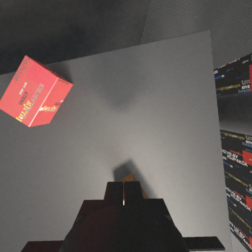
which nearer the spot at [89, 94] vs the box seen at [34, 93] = The box seen at [34, 93].
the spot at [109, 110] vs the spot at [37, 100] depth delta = 5 cm.
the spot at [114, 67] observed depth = 19 cm.
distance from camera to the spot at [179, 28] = 77 cm.
